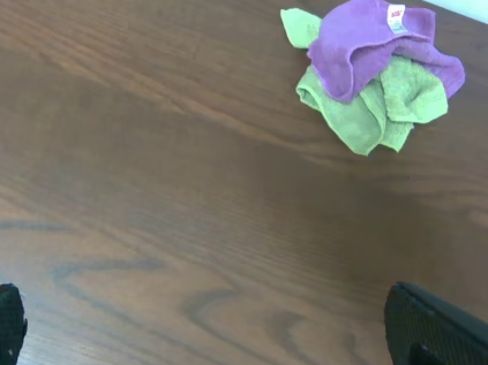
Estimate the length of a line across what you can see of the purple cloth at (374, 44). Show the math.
True size: about 14.9 cm
Opposite edges: (309, 48), (433, 41)
Apparent size = sqrt((433 - 309)^2 + (48 - 41)^2) = 124 px
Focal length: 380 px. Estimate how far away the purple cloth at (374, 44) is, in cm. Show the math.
Distance from the camera = focal length * true size / apparent size = 380 * 14.9 / 124 = 45.7 cm
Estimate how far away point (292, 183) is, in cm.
45.1
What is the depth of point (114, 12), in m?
0.50
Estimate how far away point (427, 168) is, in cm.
48.4
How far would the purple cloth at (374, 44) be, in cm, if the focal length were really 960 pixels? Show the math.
Distance from the camera = focal length * true size / apparent size = 960 * 14.9 / 124 = 115.4 cm
